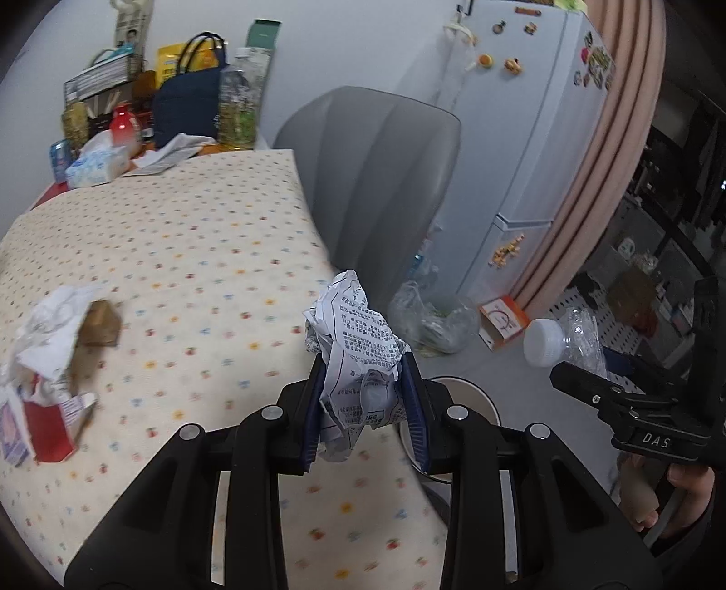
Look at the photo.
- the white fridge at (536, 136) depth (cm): 65.4
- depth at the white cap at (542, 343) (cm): 14.1
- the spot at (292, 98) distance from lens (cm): 78.3
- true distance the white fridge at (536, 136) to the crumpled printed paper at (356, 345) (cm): 92.3
